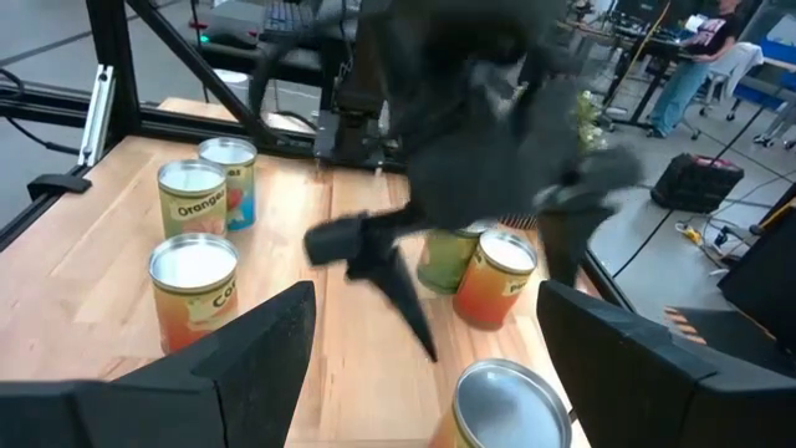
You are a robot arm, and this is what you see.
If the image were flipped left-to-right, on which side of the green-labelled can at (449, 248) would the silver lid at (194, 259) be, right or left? Right
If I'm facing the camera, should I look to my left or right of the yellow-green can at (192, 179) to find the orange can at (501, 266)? Left
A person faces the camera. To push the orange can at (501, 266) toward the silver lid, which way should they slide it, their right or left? Right
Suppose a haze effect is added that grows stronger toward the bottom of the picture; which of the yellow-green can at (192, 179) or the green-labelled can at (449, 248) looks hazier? The green-labelled can
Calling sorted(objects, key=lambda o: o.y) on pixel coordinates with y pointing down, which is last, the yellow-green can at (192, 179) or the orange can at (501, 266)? The orange can
